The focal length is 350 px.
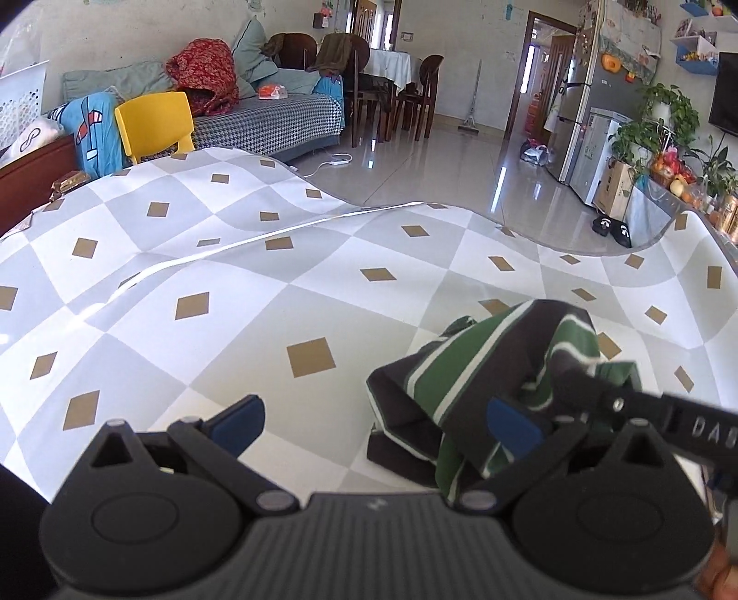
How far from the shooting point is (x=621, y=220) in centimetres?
165.0

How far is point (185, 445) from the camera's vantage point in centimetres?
7.5

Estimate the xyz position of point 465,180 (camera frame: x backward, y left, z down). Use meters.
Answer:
(-1.998, -0.561, -0.866)

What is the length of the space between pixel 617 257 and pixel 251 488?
0.888 meters

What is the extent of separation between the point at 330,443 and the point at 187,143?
1.014 m

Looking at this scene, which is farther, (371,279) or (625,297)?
(625,297)

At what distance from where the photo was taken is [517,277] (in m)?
0.575

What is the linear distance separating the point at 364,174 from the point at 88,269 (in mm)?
1551

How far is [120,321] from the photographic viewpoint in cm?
34.6

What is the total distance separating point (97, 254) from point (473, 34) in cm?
493.2

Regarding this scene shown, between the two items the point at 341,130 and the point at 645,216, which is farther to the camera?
the point at 341,130

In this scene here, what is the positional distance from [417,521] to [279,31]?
2979 mm

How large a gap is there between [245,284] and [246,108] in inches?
48.89

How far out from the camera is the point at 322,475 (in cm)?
24.8

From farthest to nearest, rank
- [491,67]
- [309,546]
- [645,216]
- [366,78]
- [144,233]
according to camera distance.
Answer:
[491,67], [366,78], [645,216], [144,233], [309,546]

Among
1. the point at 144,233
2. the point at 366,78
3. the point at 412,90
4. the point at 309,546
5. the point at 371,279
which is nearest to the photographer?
the point at 309,546

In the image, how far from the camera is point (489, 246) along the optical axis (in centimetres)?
64.4

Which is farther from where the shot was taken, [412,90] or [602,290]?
[412,90]

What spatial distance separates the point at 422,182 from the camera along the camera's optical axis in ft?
5.921

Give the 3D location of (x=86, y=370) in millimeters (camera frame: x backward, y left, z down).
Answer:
(-280, 324, 58)

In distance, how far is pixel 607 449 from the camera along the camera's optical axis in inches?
2.97

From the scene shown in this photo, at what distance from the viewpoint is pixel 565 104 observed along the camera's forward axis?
91.61 inches

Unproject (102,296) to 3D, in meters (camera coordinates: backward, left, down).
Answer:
(-0.410, 0.427, -0.034)
